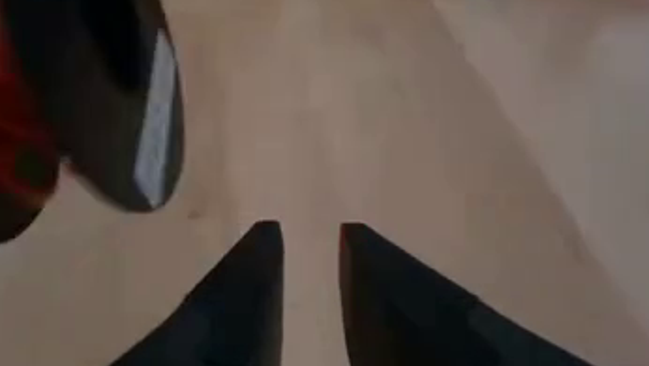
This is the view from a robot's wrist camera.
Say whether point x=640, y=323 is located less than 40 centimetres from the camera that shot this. Yep
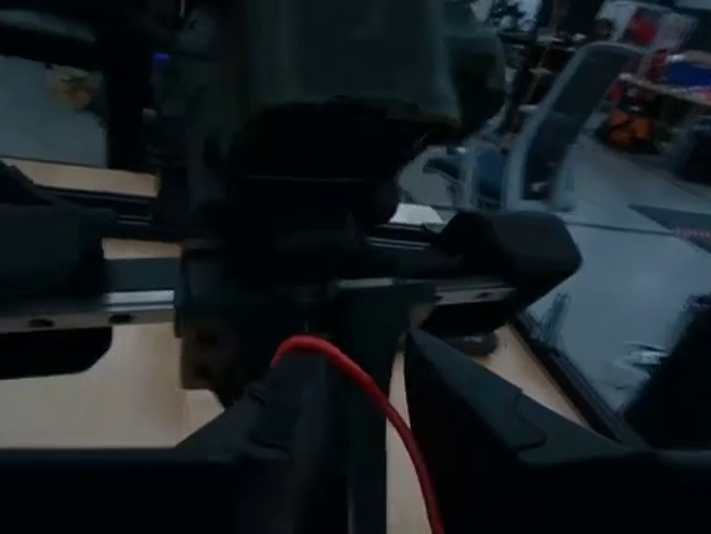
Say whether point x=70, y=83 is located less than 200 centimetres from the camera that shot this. Nope
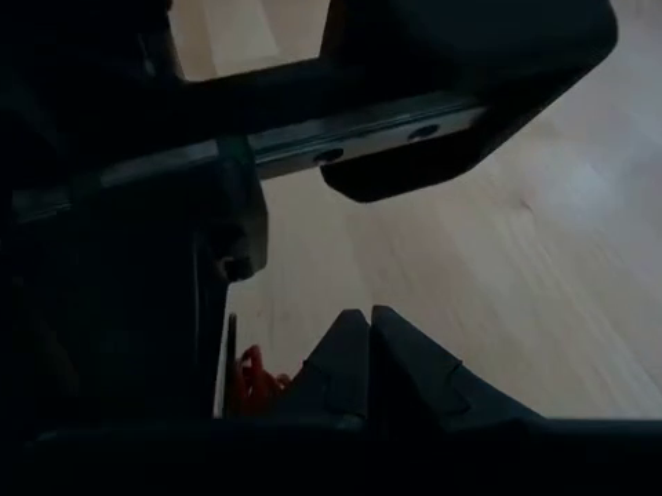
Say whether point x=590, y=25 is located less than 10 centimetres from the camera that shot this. Yep
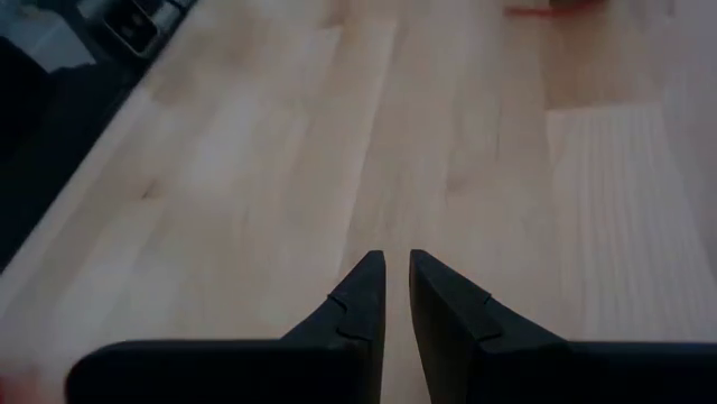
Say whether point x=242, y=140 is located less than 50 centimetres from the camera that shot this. Yep
